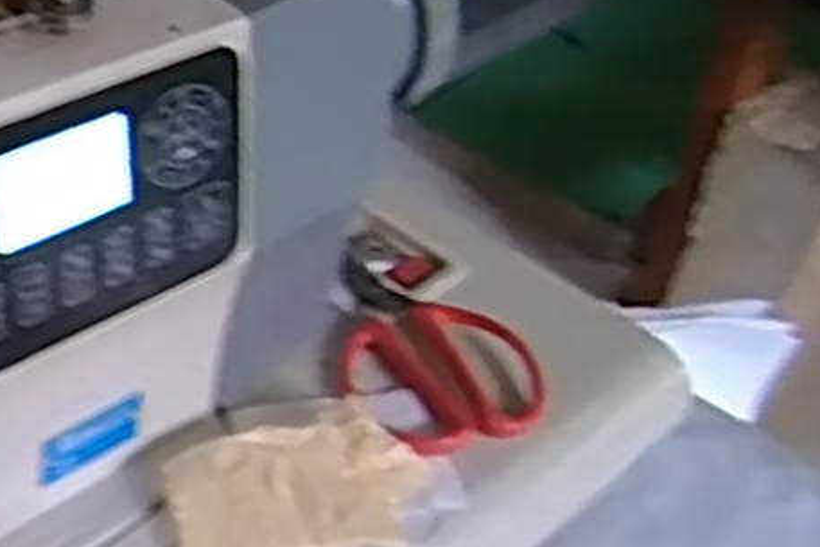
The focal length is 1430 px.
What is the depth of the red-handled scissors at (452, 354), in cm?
76.1
